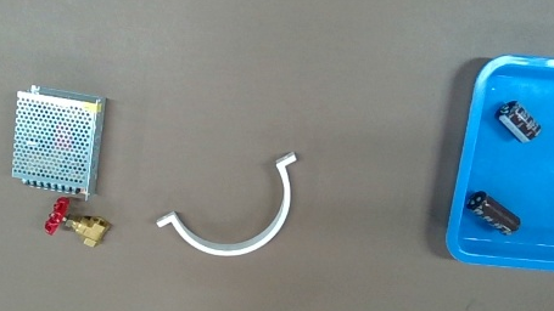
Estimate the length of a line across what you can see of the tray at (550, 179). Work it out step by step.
True span: about 26.3 cm
Edges: (527, 268), (545, 59)
Span in pixels = sqrt((545 - 527)^2 + (268 - 59)^2) = 210 px
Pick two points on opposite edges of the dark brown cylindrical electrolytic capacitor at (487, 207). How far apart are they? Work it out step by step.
True span: about 6.8 cm
Edges: (470, 195), (515, 228)
Span in pixels = sqrt((515 - 470)^2 + (228 - 195)^2) = 56 px
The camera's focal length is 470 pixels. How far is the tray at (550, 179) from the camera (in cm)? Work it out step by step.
Distance from the camera = focal length * true span / span in pixels = 470 * 26.3 / 210 = 58.9 cm
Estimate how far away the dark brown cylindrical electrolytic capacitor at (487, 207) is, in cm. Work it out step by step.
Distance from the camera = focal length * true span / span in pixels = 470 * 6.8 / 56 = 57.1 cm
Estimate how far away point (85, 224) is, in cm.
62.0
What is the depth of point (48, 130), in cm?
58.4
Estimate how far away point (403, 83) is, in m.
0.591
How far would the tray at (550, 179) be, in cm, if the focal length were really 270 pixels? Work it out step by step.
Distance from the camera = focal length * true span / span in pixels = 270 * 26.3 / 210 = 33.8 cm
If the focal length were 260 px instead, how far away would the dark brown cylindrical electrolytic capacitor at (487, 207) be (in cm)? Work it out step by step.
Distance from the camera = focal length * true span / span in pixels = 260 * 6.8 / 56 = 31.6 cm
